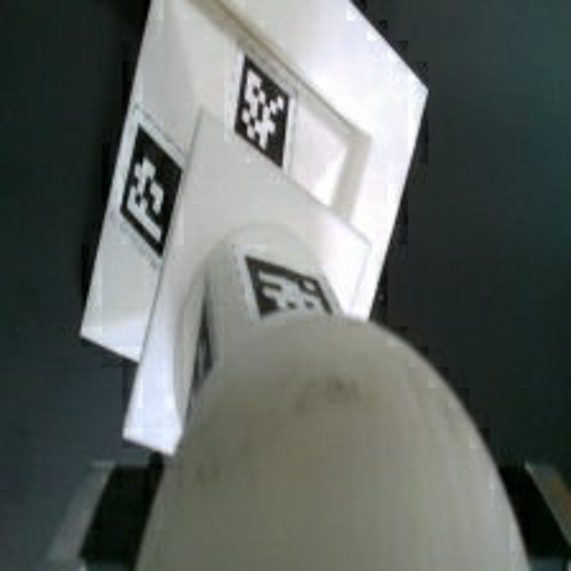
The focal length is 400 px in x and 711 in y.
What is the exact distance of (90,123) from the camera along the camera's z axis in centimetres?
15.7

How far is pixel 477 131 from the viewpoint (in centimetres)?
22.1

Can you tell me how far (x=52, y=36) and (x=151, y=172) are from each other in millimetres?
47

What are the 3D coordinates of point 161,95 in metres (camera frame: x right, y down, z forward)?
(-0.046, -0.038, 0.146)

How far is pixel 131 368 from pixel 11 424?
0.156 ft

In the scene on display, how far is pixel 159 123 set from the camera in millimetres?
146

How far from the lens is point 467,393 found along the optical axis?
25.3 centimetres

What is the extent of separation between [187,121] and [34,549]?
128 millimetres

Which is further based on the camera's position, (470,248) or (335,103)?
(470,248)

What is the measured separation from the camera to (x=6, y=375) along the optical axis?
16.2 centimetres

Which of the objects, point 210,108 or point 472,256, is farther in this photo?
point 472,256

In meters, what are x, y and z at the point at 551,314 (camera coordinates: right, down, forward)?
(0.173, 0.013, 0.267)

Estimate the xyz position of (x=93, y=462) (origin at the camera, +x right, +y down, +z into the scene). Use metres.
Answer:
(-0.087, 0.045, 0.180)

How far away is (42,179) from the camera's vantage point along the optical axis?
0.155 meters

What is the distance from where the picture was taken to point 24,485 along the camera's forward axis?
0.562ft

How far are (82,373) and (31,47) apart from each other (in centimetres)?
7.5

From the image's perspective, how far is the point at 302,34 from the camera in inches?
5.87

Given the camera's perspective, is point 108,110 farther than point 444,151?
No

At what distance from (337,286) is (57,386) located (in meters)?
0.121

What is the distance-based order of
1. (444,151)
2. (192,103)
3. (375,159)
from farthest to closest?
(444,151) → (375,159) → (192,103)

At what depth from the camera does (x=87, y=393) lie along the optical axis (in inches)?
6.84

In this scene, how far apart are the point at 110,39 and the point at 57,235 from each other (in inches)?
1.90

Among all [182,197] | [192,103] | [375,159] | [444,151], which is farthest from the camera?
[444,151]
